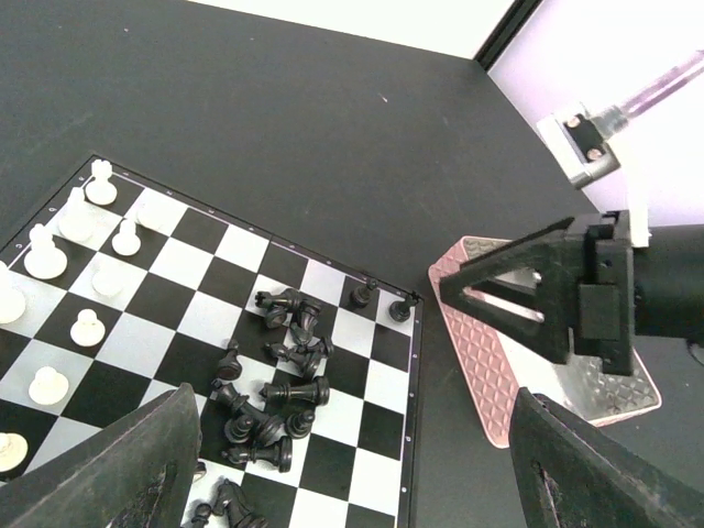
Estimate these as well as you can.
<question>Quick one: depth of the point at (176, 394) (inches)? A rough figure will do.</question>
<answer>3 inches</answer>
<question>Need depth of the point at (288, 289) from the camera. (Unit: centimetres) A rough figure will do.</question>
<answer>29 centimetres</answer>
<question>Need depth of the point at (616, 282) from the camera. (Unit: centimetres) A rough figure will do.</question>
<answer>19 centimetres</answer>
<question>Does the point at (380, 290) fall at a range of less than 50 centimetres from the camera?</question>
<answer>yes</answer>
